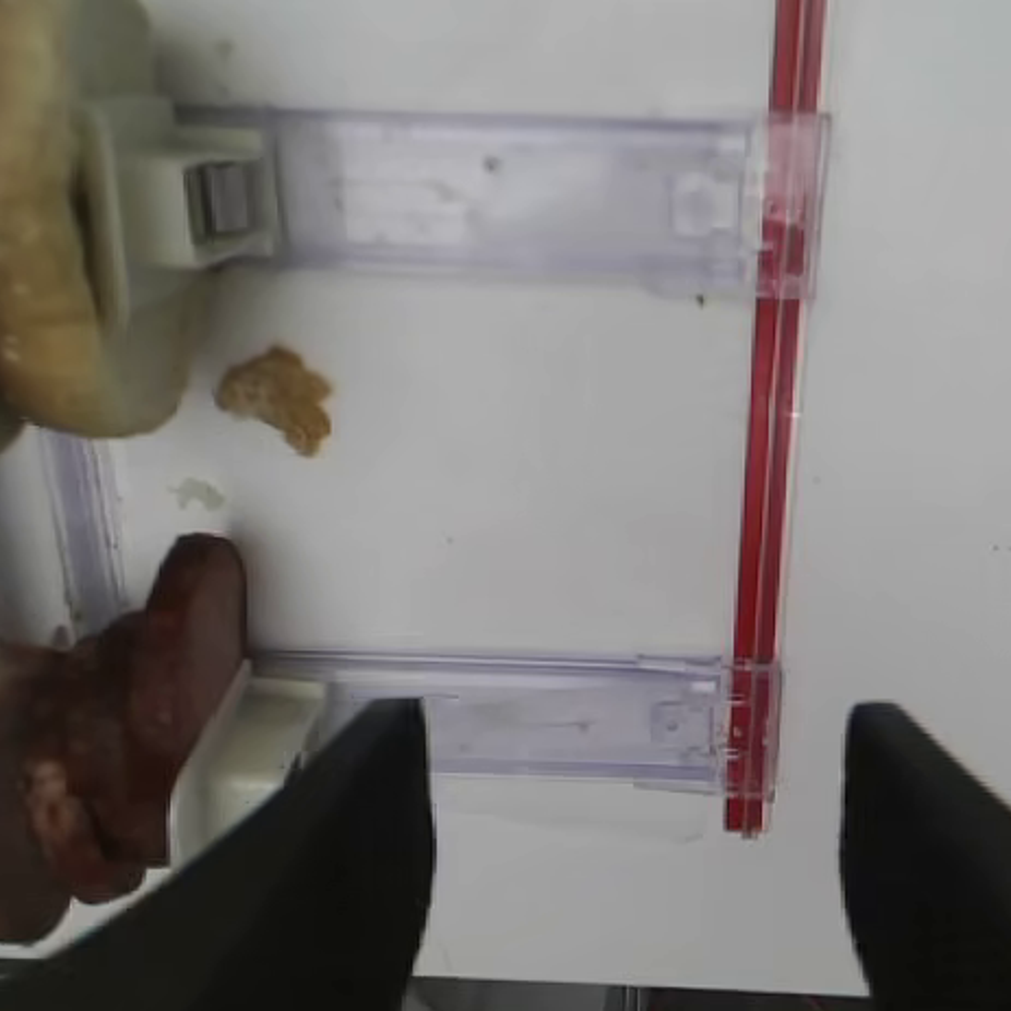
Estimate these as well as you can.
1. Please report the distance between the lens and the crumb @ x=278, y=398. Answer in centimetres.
about 24.6 cm
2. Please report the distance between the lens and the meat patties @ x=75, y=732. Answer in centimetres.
about 22.2 cm
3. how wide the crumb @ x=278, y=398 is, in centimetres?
about 2.5 cm
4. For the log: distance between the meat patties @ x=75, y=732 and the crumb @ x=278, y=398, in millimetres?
about 82 mm
